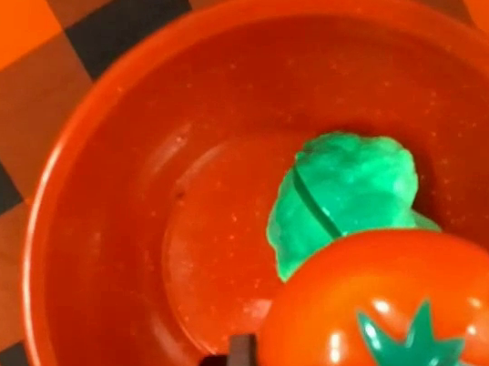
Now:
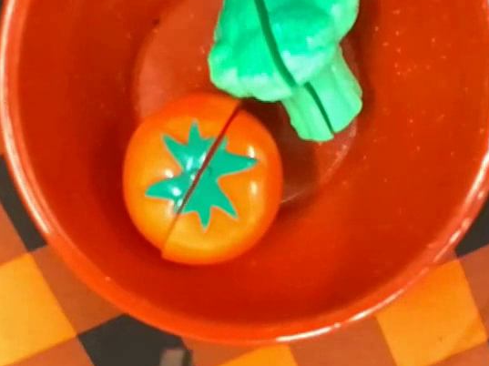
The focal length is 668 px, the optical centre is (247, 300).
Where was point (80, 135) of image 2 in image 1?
[108, 325]
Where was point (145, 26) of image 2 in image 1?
[169, 198]
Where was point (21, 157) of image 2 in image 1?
out of view
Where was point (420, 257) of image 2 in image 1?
out of view
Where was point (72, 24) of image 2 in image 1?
[94, 213]
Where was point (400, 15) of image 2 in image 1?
[452, 173]
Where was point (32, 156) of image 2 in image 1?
out of view
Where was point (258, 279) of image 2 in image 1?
out of view
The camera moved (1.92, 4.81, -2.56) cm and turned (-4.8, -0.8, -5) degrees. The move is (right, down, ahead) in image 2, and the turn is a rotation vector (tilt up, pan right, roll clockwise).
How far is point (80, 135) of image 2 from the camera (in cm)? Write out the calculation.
Same point in image 1: (108, 325)
Lens distortion: small
Corrected for the turn = (108, 325) rotated by (4.8, 0.8, 5) degrees = (118, 257)
Disparity in y = 257 - 135 = 122 px
Pixels from centre = 257 - 300 = -43 px
Depth = (focal length * move down - pixels from centre * move ahead) / disparity = (668 * 4.81 - (-43) * (-2.56)) / 122 = (3213.08 - 110.08) / 122 = 3103 / 122 = 25.4 cm
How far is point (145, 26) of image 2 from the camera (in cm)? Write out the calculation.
Same point in image 1: (169, 198)
Lens distortion: small
Corrected for the turn = (169, 198) rotated by (4.8, 0.8, 5) degrees = (189, 134)
Disparity in y = 134 - 26 = 108 px
Pixels from centre = 134 - 300 = -166 px
Depth = (focal length * move down - pixels from centre * move ahead) / disparity = (668 * 4.81 - (-166) * (-2.56)) / 108 = (3213.08 - 424.96) / 108 = 2788.12 / 108 = 25.8 cm
